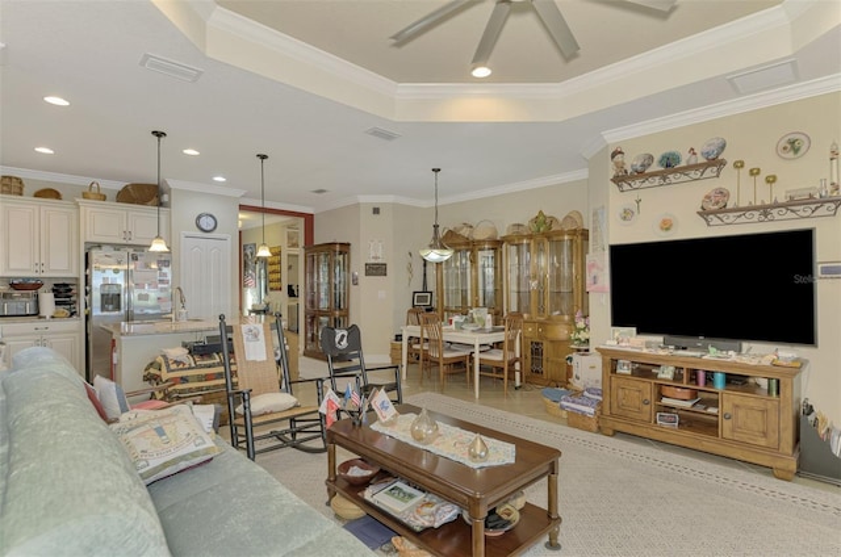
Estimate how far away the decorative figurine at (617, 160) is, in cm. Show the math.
Edges: (616, 147), (620, 176)
True size ≈ 26.7 cm
Size in the image = √((620 − 616)² + (176 − 147)²) = 29 px
Focal length ≈ 430 px
Distance = focal length × true size ÷ size in the image = 430 × 26.7 ÷ 29 = 395.9 cm
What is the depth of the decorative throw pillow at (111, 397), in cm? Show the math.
Edges: (97, 374), (119, 418)
True size ≈ 25.1 cm
Size in the image = √((119 − 97)² + (418 − 374)²) = 49 px
Distance = focal length × true size ÷ size in the image = 430 × 25.1 ÷ 49 = 220.3 cm
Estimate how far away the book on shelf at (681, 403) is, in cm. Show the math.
Edges: (660, 401), (697, 402)
True size ≈ 29.0 cm
Size in the image = √((697 − 660)² + (402 − 401)²) = 37 px
Distance = focal length × true size ÷ size in the image = 430 × 29.0 ÷ 37 = 337.0 cm
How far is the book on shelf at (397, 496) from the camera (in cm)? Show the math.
Edges: (370, 500), (424, 494)
True size ≈ 27.0 cm
Size in the image = √((424 − 370)² + (500 − 494)²) = 54 px
Distance = focal length × true size ÷ size in the image = 430 × 27.0 ÷ 54 = 215.0 cm
